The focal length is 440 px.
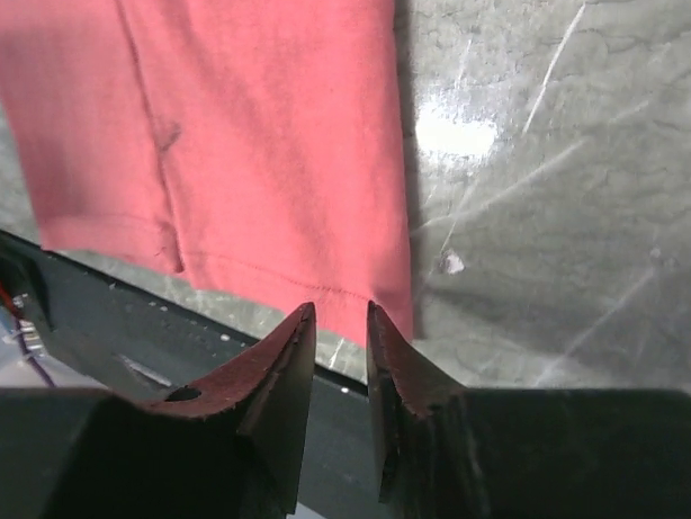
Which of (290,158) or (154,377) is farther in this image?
(154,377)

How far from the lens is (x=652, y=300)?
0.394 ft

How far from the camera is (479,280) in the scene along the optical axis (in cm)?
14.7

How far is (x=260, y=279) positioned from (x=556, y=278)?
123mm

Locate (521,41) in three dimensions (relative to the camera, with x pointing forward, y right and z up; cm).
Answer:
(11.1, 4.5, 5.6)

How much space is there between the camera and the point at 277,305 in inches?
7.98

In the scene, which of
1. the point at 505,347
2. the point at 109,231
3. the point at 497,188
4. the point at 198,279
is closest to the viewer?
the point at 497,188

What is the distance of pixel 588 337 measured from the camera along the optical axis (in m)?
0.135

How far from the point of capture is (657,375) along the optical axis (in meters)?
0.128

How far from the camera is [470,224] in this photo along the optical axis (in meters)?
0.140

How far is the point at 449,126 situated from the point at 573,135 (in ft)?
0.111

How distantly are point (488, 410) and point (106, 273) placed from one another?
0.317 metres

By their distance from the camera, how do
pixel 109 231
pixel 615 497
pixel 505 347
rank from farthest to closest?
pixel 109 231
pixel 505 347
pixel 615 497

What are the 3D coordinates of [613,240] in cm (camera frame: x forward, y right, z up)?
(11.9, 7.4, 0.5)

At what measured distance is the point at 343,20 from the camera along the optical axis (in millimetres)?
127

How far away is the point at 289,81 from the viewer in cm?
15.0

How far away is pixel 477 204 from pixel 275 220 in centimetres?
8.2

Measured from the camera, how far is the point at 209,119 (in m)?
0.176

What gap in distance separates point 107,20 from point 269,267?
123 mm

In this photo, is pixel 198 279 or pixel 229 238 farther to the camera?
pixel 198 279

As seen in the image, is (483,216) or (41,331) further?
(41,331)

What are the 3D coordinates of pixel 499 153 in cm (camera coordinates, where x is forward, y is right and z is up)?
(12.6, 4.4, 3.0)

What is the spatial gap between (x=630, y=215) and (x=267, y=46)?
0.123 m
